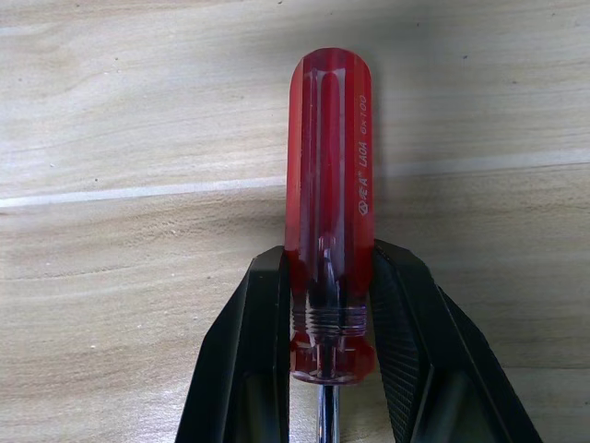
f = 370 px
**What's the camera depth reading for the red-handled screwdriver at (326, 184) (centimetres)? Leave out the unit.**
9.2

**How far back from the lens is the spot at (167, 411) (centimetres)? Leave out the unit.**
10.8

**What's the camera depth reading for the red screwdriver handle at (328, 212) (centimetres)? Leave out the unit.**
9.1

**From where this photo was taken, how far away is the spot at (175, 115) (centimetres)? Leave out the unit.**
12.8

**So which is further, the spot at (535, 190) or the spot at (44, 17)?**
spot at (44, 17)

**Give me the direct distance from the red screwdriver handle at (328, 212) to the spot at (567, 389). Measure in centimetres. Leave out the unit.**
8.2

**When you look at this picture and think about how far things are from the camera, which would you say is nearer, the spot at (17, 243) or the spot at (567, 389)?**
spot at (567, 389)

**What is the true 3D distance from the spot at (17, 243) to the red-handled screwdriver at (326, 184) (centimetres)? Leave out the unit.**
11.1

